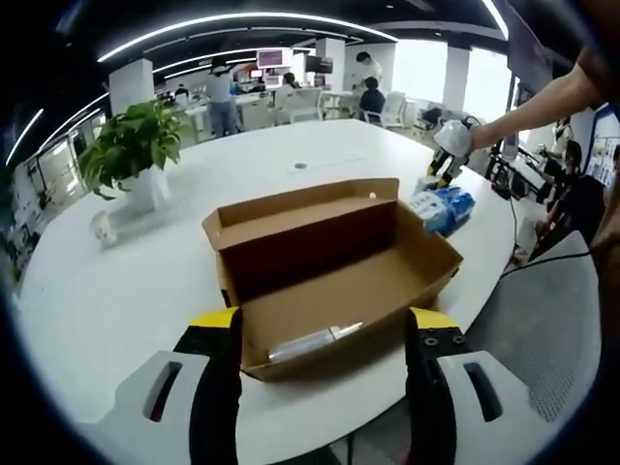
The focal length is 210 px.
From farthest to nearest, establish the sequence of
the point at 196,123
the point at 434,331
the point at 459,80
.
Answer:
the point at 459,80 > the point at 196,123 > the point at 434,331

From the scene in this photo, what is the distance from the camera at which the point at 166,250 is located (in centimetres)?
33.9

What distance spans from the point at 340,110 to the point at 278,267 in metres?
4.314

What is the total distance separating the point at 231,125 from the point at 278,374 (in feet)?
9.880

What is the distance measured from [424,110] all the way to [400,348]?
509.1 cm

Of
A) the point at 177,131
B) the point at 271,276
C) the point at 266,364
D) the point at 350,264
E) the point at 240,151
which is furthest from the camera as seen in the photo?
the point at 240,151

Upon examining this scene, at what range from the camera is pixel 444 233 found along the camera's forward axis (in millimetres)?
384

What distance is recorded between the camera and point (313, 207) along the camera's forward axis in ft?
1.381

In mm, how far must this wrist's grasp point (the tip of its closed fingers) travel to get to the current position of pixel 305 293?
172

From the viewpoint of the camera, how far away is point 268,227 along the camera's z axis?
0.301 m

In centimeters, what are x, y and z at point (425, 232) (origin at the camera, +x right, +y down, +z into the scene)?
(16.4, 1.3, 28.3)

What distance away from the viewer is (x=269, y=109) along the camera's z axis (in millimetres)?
2851

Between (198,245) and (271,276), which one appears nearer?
(271,276)

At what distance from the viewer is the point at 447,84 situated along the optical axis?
10.738ft

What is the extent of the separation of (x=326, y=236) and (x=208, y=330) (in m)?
0.231

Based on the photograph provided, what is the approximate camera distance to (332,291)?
291 mm

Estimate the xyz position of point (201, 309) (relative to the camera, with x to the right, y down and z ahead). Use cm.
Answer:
(-17.6, 12.9, 25.5)

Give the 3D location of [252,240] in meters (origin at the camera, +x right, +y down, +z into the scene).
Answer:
(-0.083, 0.020, 0.248)

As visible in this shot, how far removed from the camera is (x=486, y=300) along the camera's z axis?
258 millimetres

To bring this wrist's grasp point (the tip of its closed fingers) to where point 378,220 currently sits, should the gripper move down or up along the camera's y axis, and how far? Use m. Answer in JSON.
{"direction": "up", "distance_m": 0.057}

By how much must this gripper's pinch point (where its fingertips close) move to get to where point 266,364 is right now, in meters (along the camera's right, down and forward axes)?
(-0.041, 0.067, 0.014)

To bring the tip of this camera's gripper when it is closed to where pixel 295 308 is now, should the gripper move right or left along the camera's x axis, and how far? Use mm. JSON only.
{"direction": "left", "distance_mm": 29}

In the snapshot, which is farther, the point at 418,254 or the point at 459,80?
the point at 459,80

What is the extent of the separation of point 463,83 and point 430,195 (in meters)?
5.121

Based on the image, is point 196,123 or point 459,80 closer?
point 196,123

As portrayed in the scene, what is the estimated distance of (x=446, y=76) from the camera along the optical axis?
10.388 ft

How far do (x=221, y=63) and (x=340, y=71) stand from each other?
4.610 metres
